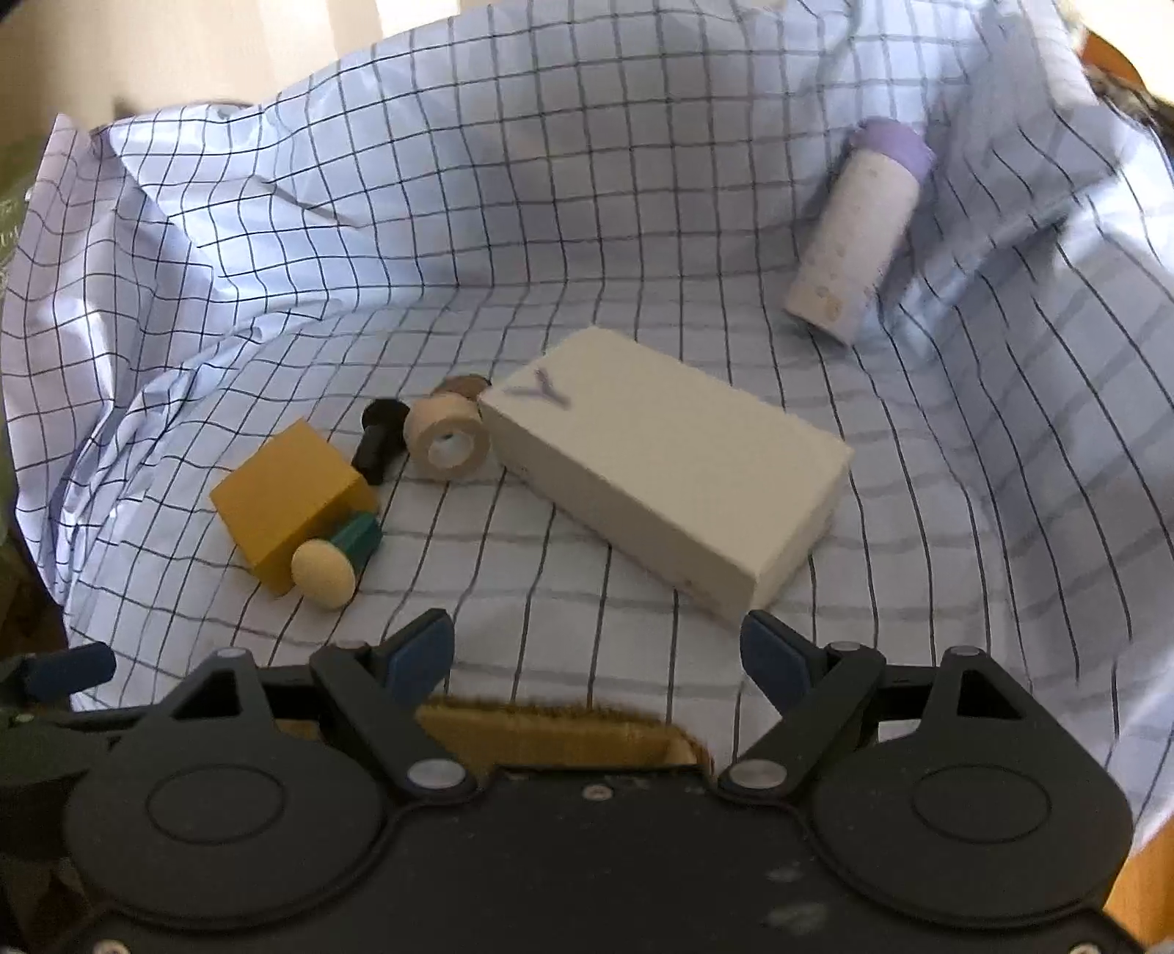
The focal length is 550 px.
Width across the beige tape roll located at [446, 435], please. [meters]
0.046 m
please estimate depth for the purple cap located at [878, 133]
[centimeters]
31.6 cm
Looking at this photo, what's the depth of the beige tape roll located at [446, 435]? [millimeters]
316 mm
